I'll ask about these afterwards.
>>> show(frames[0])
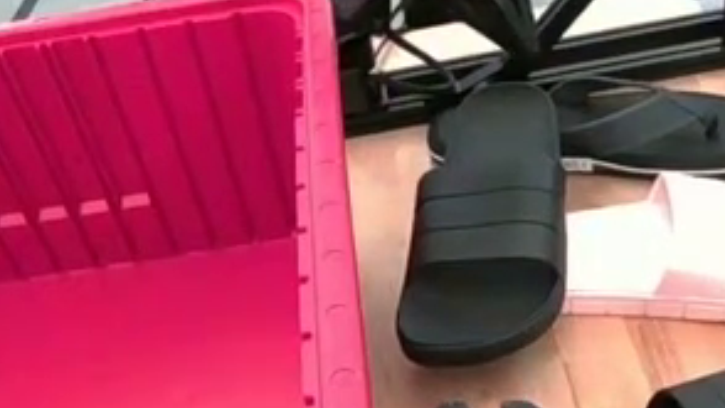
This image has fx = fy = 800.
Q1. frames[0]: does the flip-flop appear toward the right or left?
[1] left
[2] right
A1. 2

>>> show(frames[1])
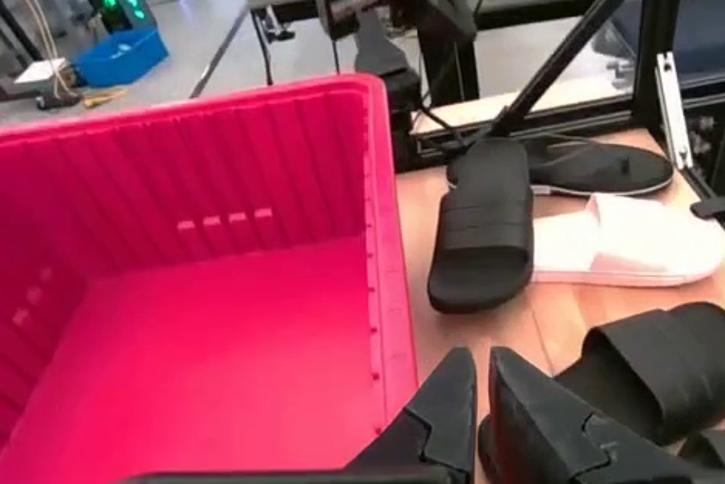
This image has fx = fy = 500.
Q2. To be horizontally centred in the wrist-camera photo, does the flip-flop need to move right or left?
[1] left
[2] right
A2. 1

